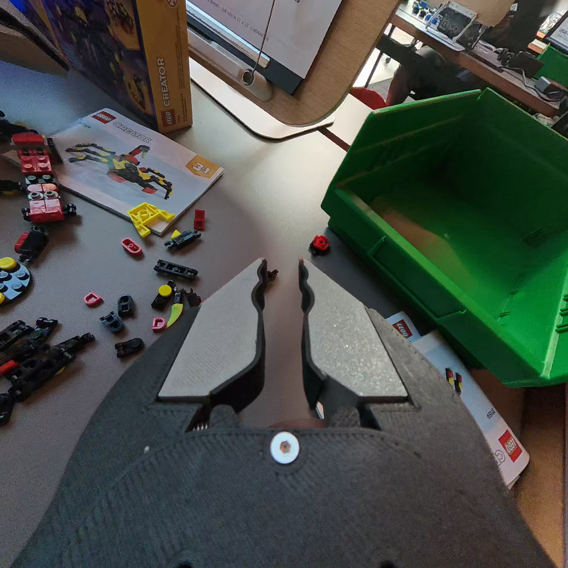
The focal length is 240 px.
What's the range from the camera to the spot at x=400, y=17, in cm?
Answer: 107.8 centimeters.
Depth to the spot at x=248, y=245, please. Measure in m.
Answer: The camera is 0.208 meters from the spot at x=248, y=245.
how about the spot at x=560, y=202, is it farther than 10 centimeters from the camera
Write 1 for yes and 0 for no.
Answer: 1
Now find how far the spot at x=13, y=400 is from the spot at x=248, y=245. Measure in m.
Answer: I get 0.165 meters.
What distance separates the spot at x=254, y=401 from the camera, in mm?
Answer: 149 millimeters, roughly.
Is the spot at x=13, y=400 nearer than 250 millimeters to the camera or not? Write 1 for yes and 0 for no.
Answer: 1
